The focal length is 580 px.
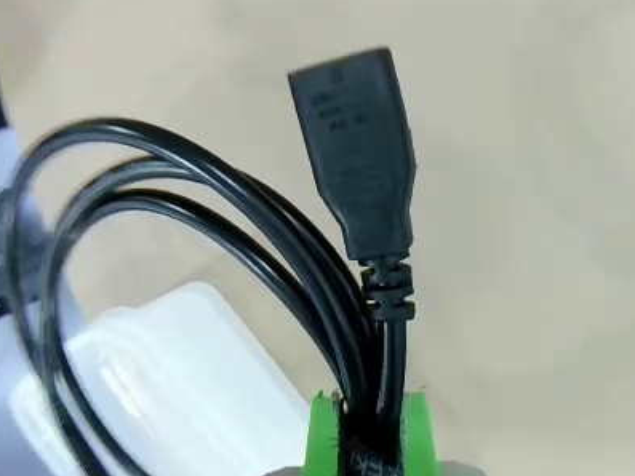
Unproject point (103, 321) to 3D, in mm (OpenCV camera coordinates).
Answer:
(-140, 52, 357)

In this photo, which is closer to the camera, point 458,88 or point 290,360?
point 458,88

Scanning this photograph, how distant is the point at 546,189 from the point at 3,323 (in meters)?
2.277

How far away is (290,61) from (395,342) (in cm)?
27.1

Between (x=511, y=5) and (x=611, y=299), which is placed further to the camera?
(x=611, y=299)

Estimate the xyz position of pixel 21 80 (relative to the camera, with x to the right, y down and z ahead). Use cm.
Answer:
(-26.4, -14.3, 45.9)

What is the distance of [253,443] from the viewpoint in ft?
1.219

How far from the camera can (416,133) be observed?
13.91 inches

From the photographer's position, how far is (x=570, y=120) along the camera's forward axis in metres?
0.315

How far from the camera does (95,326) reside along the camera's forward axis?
0.358 metres

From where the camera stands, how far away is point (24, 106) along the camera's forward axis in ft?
1.531

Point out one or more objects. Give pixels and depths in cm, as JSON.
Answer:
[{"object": "chunky plug", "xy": [359, 162], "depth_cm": 12.7}]

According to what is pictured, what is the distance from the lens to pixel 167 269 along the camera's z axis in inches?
18.52

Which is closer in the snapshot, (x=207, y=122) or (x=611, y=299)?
(x=611, y=299)

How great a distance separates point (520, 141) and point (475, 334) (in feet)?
0.457

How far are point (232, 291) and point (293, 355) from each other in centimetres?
7.0

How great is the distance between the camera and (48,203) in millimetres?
497

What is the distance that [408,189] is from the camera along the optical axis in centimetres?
12.7
